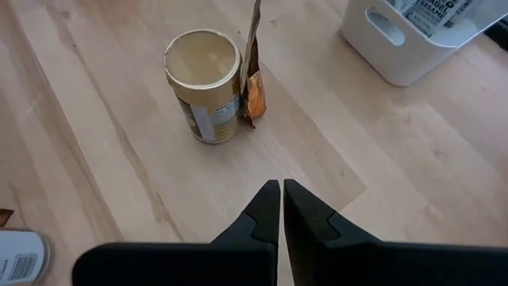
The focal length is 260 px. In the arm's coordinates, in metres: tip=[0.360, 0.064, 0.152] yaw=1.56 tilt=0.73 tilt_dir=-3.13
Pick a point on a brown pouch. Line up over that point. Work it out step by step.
Brown pouch: at (251, 86)
Spot straight below the gripper: (269, 220)
Offset right in the image: about -0.016 m
Offset up in the image: about 0.105 m
Image right, in the arm's axes = (cos(yaw), sin(yaw)) = (cos(1.56), sin(1.56)) = (0.011, 1.000)
Image up, in the arm's axes = (-sin(yaw), cos(yaw)) = (-1.000, 0.011)
Move = offset right * image right + offset up * image up = -0.016 * (0.011, 1.000) + 0.105 * (-1.000, 0.011) = (-0.105, -0.015) m
Goal = tip + move = (0.360, 0.064) + (-0.105, -0.015) = (0.255, 0.049) m
Length of the move = sqrt((-0.105)^2 + (-0.015)^2) = 0.106 m
Lined up already (within 0.02 m)? 0.106 >= 0.02, so no
